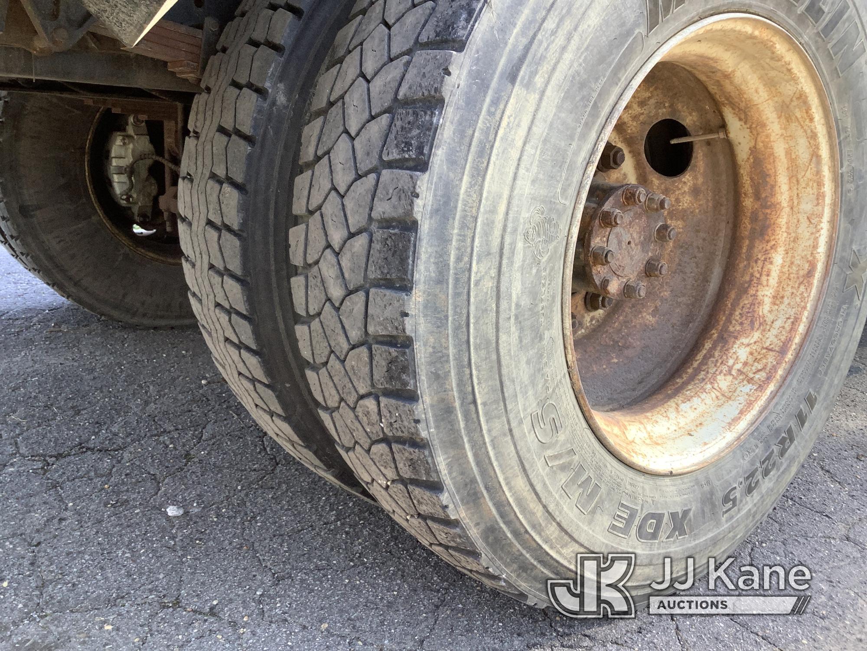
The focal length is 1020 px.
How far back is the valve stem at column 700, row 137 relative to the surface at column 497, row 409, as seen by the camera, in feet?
1.0

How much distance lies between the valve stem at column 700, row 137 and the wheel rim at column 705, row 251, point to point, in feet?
0.5

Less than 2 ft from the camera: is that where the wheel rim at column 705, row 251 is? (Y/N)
N

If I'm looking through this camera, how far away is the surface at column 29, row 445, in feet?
4.9

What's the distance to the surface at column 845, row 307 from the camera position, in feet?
4.5

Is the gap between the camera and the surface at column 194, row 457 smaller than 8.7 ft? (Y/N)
Y

